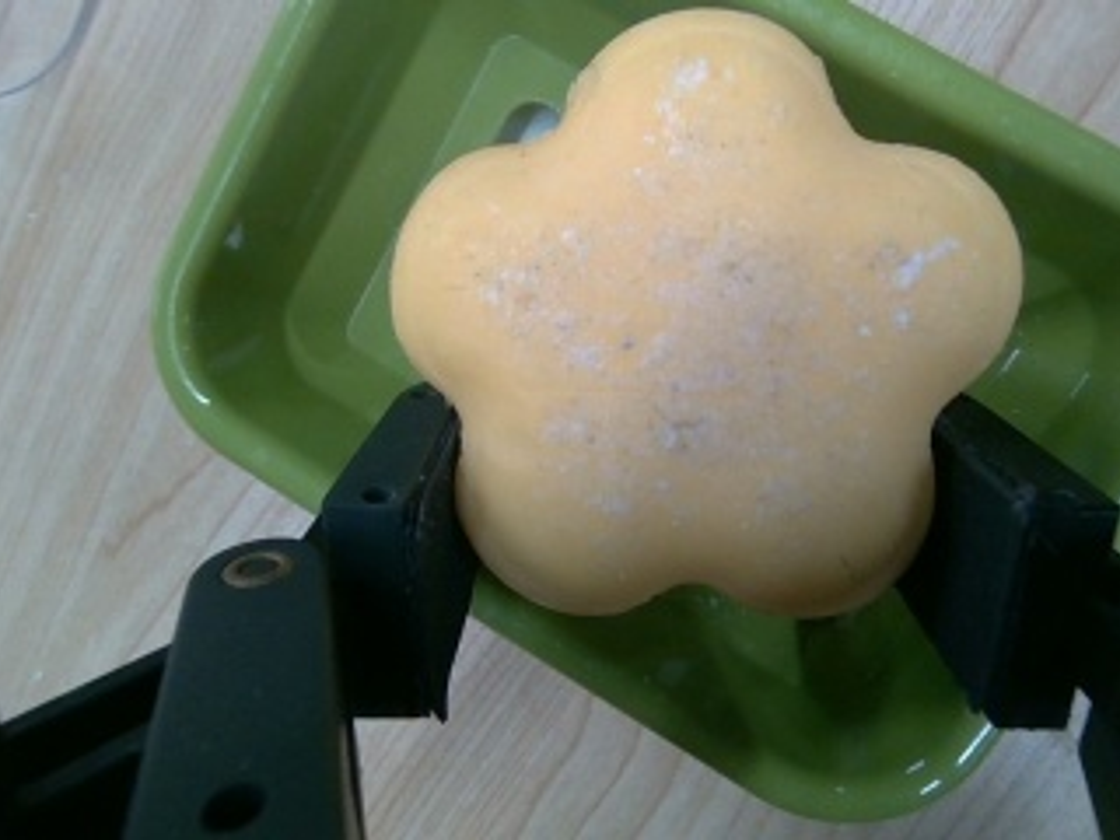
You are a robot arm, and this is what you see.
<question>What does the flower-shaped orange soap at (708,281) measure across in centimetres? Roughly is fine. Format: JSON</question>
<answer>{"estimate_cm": 5}</answer>
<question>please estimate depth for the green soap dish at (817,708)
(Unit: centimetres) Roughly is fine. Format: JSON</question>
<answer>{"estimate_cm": 11}</answer>
